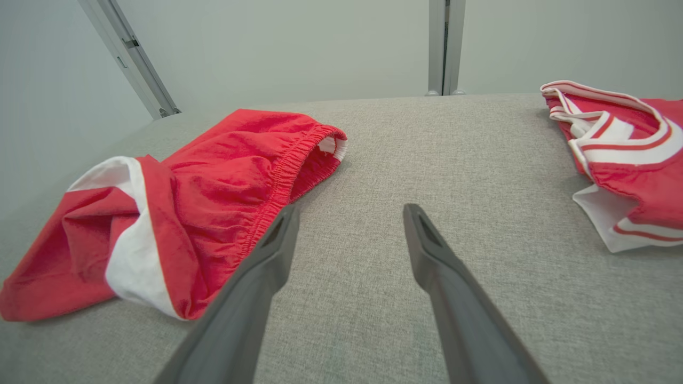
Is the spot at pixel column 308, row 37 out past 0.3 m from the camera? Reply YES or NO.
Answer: YES.
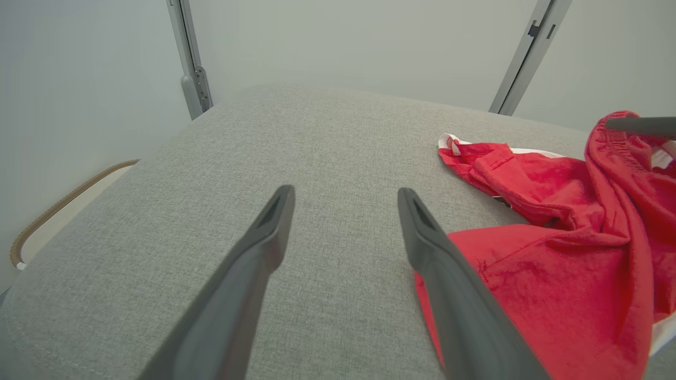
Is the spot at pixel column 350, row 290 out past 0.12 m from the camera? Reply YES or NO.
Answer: YES.
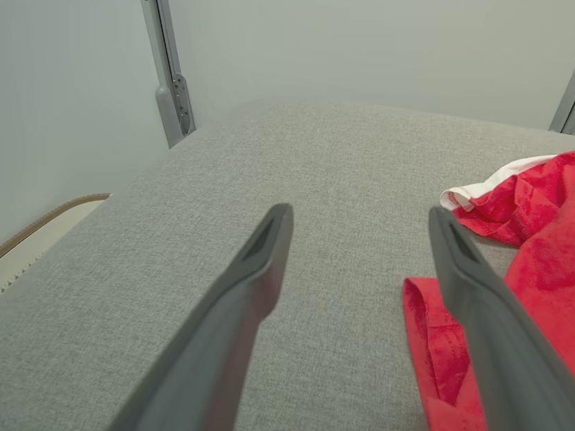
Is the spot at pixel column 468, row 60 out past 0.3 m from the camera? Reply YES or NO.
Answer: YES.
